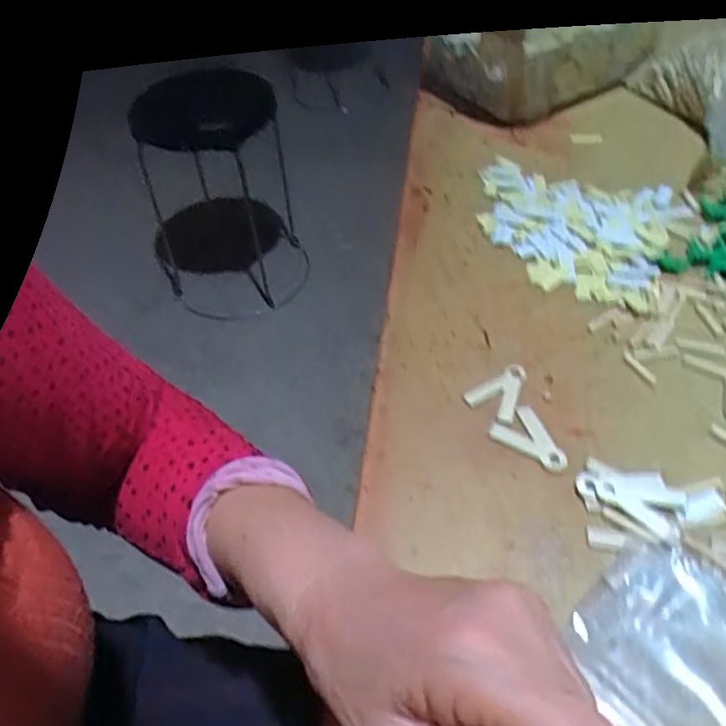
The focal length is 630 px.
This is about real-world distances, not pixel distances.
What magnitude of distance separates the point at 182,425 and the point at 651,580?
261 mm

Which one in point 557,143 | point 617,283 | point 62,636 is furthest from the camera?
point 557,143

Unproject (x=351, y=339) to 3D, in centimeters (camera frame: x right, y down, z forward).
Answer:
(-2.5, -5.1, 138.9)

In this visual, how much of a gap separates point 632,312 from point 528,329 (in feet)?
0.236

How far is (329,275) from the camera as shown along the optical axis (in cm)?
146.9

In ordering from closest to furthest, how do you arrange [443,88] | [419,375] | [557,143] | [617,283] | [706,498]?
1. [706,498]
2. [419,375]
3. [617,283]
4. [557,143]
5. [443,88]

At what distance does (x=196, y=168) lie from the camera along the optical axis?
148.8 centimetres

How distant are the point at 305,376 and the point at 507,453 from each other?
1104 mm

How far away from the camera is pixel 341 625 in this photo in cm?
22.4

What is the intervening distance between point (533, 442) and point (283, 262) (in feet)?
3.974

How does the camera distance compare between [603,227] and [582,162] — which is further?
[582,162]

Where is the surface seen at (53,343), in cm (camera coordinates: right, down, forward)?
(-14.3, -0.9, 29.2)

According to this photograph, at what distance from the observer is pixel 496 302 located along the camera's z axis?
1.463 ft

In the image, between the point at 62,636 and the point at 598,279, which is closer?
the point at 62,636

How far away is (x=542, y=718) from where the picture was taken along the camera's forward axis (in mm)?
170

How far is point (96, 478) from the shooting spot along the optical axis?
0.337 metres

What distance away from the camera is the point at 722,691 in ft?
0.905

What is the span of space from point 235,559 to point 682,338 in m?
0.312

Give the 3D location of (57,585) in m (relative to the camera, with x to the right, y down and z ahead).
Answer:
(-0.140, 0.102, 0.290)

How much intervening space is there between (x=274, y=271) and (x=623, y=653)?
4.251 ft

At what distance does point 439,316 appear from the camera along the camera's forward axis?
17.10 inches

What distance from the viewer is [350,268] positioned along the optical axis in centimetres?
143.3
